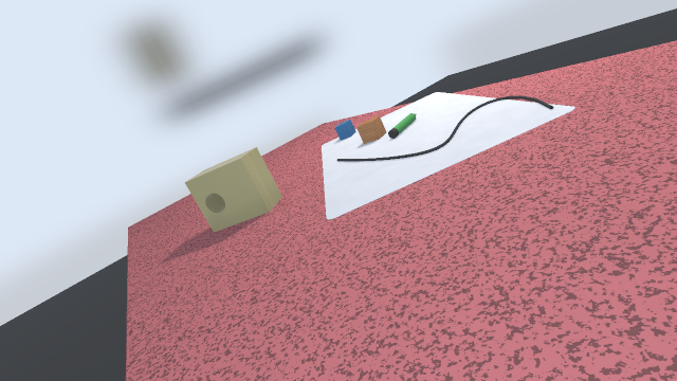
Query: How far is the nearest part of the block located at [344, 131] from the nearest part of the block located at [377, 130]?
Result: ~0.139m.
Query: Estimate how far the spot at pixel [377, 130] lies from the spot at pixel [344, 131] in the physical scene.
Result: ~0.203m.
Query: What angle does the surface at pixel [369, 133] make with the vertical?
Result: ~0°.
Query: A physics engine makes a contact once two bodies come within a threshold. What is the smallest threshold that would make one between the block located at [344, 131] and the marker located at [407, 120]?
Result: ~0.204m.
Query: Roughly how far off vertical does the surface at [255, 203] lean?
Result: ~0°.
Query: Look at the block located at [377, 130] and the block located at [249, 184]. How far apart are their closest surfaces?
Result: ~0.229m.
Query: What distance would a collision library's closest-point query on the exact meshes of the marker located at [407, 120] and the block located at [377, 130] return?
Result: ~0.043m.
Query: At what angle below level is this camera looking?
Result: ~15°.
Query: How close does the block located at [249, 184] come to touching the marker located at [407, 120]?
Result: ~0.243m.
